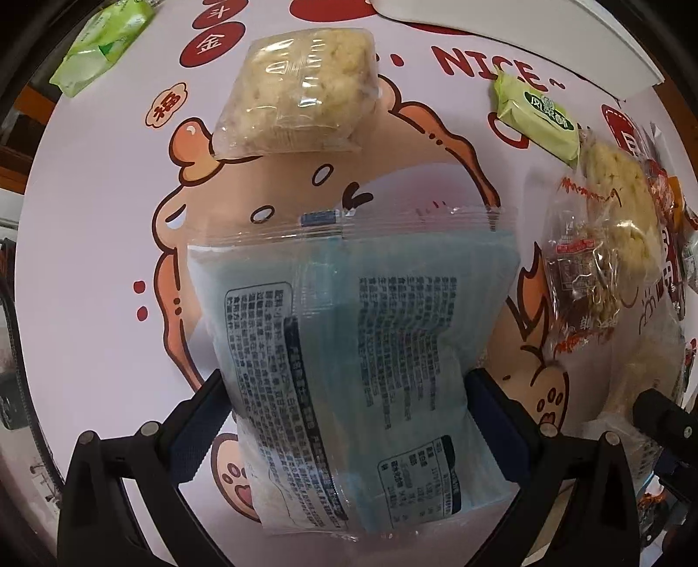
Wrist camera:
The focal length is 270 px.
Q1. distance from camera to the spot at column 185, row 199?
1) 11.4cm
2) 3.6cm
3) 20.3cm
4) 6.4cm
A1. 1

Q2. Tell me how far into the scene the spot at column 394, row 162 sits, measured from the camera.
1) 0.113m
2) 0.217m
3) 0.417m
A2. 1

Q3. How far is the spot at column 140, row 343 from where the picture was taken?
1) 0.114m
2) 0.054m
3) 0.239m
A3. 1

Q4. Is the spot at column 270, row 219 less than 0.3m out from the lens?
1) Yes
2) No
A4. 1

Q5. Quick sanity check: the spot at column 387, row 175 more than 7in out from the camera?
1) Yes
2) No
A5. 2

